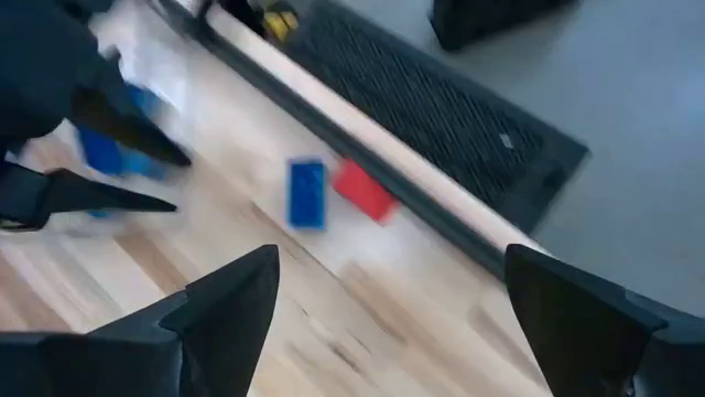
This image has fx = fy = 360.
(1) From where this photo was taken, how far away is the surface at (131, 52)? No need to be exact.
Solution: The camera is 0.42 meters from the surface at (131, 52).
(2) The surface at (76, 291) vs the surface at (495, 75), which is nearer the lens?
Solution: The nearer one is the surface at (76, 291).
(3) Is the surface at (573, 160) nearer the camera than the surface at (483, 318) is?
Solution: nope
(4) The surface at (409, 139) is how far from the camera? No need to be exact.
Solution: 0.64 meters from the camera.
